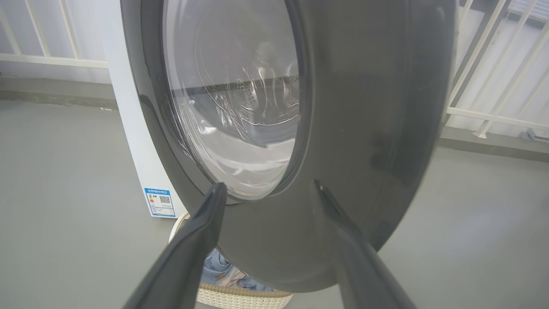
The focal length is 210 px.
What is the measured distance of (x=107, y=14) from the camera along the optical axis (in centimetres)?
32.7

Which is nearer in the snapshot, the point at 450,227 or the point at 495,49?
the point at 450,227

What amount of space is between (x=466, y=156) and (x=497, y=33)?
0.630m

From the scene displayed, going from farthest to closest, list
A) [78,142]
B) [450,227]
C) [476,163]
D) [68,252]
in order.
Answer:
1. [476,163]
2. [78,142]
3. [450,227]
4. [68,252]

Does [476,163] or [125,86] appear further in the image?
[476,163]

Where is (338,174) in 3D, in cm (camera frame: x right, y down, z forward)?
(3.7, 1.4, 12.2)

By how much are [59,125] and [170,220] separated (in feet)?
2.859

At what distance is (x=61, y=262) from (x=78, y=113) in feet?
3.046

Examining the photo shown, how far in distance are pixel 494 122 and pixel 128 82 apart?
5.669 feet

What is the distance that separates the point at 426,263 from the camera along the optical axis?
0.576 metres

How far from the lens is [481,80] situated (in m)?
1.061

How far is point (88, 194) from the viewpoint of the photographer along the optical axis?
650mm

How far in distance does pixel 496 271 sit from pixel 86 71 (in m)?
1.885

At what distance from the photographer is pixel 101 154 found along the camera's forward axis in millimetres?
824

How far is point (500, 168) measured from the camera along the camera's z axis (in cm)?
107.2

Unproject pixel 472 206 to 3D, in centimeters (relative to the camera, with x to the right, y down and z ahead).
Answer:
(77.9, 22.6, 79.6)

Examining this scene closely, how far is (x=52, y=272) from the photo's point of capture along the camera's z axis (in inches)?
17.63

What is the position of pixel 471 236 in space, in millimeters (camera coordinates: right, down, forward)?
(657, 291, 669)

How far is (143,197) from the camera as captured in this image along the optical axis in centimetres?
66.8

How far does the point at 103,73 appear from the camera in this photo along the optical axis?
1090 millimetres

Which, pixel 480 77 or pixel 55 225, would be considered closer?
pixel 55 225

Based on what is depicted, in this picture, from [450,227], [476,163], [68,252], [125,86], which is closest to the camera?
[125,86]

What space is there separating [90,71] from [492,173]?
2151 mm
